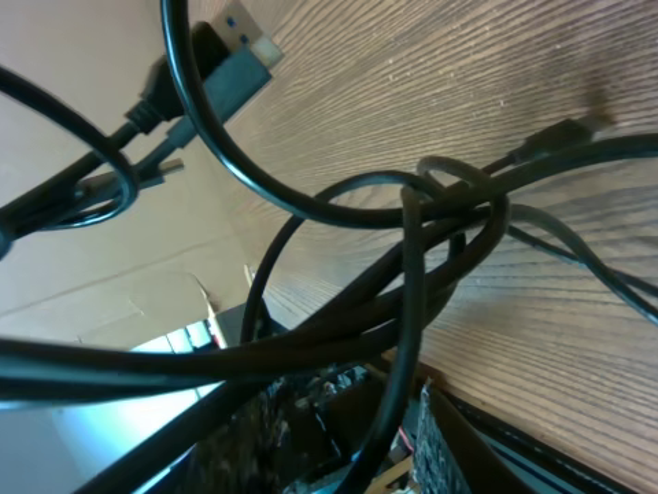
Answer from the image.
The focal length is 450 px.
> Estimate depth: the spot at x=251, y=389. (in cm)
9.0 centimeters
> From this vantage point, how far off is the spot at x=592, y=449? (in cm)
26.5 centimeters
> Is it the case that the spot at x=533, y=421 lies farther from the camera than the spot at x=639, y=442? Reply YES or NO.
YES
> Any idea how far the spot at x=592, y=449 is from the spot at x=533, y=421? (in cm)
4.6 centimeters
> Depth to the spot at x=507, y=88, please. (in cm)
22.4 centimeters
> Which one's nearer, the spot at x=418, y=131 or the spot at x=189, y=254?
the spot at x=418, y=131
